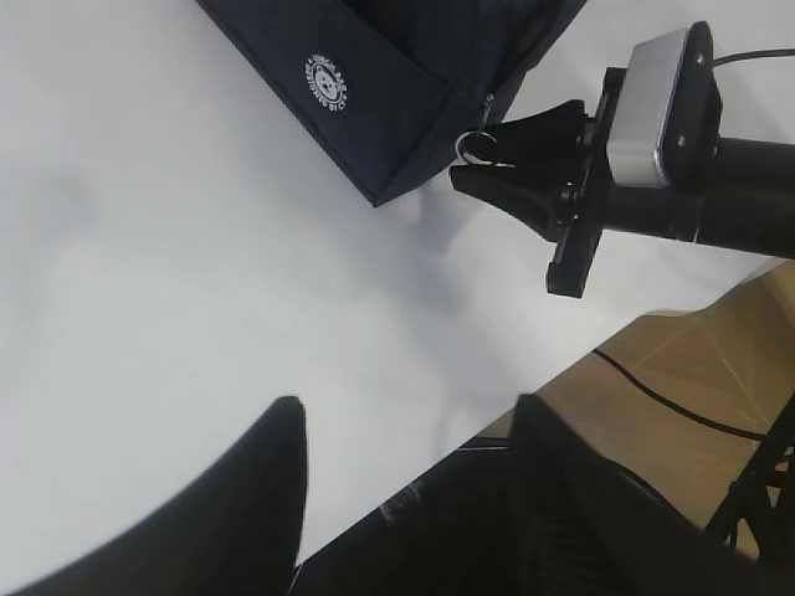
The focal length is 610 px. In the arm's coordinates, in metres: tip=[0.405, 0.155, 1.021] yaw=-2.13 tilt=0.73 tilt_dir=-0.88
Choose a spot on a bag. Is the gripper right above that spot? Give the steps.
Bag: at (385, 80)
Spot straight below the gripper: (280, 463)
Gap right in the picture ~ 0.032 m
Gap up in the picture ~ 0.199 m
Picture right, in the arm's axes = (cos(yaw), sin(yaw)) = (cos(-2.13), sin(-2.13)) = (-0.531, -0.848)
Picture up, in the arm's axes = (-sin(yaw), cos(yaw)) = (0.848, -0.531)
Move = gap right * picture right + gap up * picture up = 0.032 * (-0.531, -0.848) + 0.199 * (0.848, -0.531) = (0.152, -0.133) m
Target = tip + move = (0.405, 0.155) + (0.152, -0.133) = (0.557, 0.022) m
Distance to move = sqrt(0.152**2 + (-0.133)**2) = 0.202 m
Lined up (within 0.02 m)? 0.202 >= 0.02, so no
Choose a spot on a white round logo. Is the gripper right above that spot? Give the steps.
White round logo: at (327, 83)
Spot straight below the gripper: (280, 463)
Gap right in the picture ~ 0.006 m
Gap up in the picture ~ 0.220 m
Picture right, in the arm's axes = (cos(yaw), sin(yaw)) = (cos(-2.13), sin(-2.13)) = (-0.531, -0.848)
Picture up, in the arm's axes = (-sin(yaw), cos(yaw)) = (0.848, -0.531)
Move = gap right * picture right + gap up * picture up = 0.006 * (-0.531, -0.848) + 0.220 * (0.848, -0.531) = (0.183, -0.122) m
Target = tip + move = (0.405, 0.155) + (0.183, -0.122) = (0.588, 0.033) m
Distance to move = sqrt(0.183**2 + (-0.122)**2) = 0.220 m
Lined up (within 0.02 m)? 0.220 >= 0.02, so no
